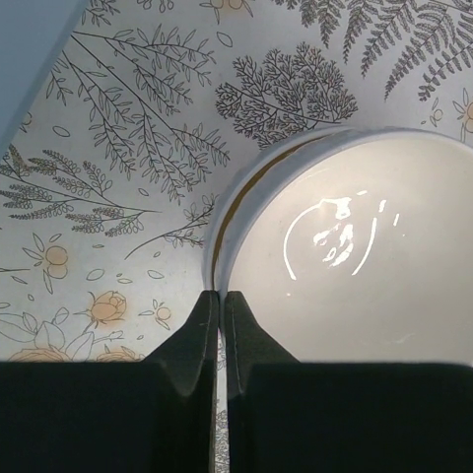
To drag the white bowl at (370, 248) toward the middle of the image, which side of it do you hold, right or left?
left
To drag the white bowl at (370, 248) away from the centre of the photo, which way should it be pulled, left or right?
right
